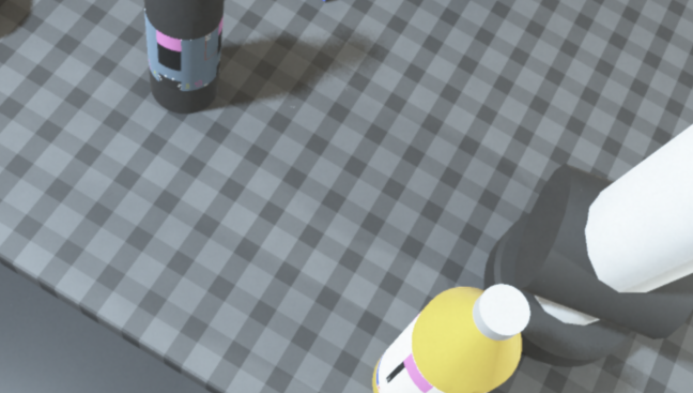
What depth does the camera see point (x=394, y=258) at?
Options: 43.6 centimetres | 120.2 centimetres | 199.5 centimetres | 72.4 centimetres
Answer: 72.4 centimetres
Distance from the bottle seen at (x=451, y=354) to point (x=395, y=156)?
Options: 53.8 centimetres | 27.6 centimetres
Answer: 27.6 centimetres
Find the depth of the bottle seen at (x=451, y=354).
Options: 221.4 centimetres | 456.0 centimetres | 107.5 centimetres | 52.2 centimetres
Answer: 52.2 centimetres
